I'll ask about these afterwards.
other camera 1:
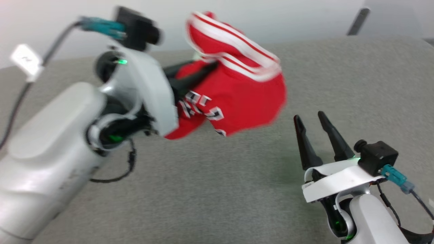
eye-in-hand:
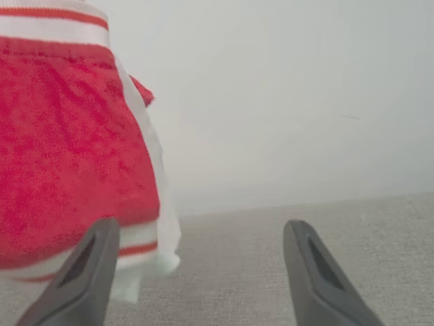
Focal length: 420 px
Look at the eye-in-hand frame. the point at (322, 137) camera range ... 54 cm
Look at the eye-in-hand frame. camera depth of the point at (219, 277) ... 31 cm
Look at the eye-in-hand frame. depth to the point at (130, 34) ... 51 cm
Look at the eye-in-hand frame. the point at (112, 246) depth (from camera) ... 10 cm
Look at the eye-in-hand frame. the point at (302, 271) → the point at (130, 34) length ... 47 cm
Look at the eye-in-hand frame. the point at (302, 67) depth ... 50 cm
